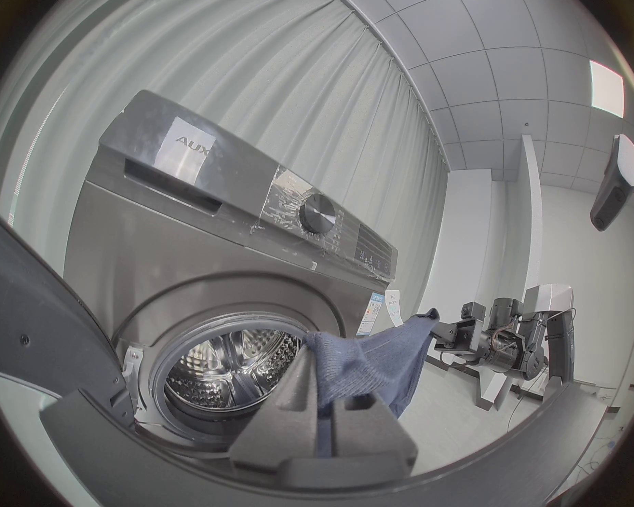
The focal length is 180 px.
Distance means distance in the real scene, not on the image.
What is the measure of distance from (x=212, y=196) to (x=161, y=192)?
0.059 meters

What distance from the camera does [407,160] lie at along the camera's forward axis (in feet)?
4.682

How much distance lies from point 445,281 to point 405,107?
2.166m

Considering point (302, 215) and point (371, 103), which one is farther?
point (371, 103)

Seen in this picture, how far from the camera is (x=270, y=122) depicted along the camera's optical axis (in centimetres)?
69.0

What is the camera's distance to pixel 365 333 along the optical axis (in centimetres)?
41.8

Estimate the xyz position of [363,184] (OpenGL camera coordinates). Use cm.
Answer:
(31.0, 45.7, -110.5)

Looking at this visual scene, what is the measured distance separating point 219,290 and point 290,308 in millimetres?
119

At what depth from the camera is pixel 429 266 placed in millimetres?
2166

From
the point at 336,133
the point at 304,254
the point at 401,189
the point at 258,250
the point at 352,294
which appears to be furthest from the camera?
the point at 401,189

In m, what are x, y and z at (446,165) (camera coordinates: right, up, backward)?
(2.100, 1.415, -2.261)

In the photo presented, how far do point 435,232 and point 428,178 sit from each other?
769 mm

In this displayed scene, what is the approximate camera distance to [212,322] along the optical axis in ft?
0.688

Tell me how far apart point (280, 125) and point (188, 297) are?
0.847 metres

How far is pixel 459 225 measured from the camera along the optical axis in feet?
6.868

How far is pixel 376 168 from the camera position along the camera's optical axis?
116.3 cm

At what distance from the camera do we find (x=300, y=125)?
2.545 feet

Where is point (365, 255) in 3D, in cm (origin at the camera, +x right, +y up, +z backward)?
(9.7, -0.5, -34.8)

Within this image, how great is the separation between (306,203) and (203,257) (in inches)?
5.85

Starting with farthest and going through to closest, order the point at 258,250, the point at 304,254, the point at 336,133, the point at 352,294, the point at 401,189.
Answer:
the point at 401,189
the point at 336,133
the point at 352,294
the point at 304,254
the point at 258,250

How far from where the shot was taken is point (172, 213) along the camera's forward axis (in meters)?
0.157

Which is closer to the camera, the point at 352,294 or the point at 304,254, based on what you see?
the point at 304,254

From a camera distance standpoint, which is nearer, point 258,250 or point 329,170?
point 258,250
